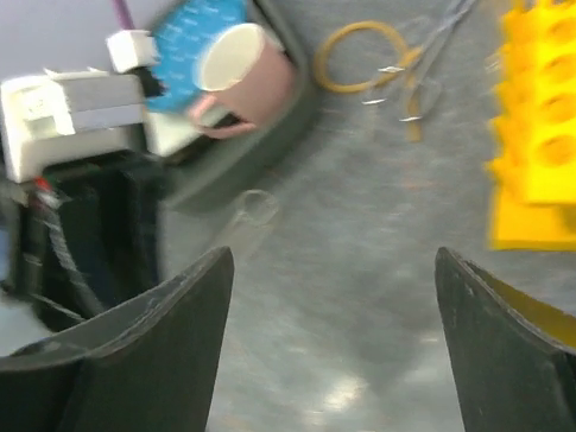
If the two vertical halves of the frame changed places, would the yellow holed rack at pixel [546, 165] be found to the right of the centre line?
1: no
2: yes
1: no
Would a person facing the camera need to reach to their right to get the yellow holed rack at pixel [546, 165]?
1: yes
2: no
2: no
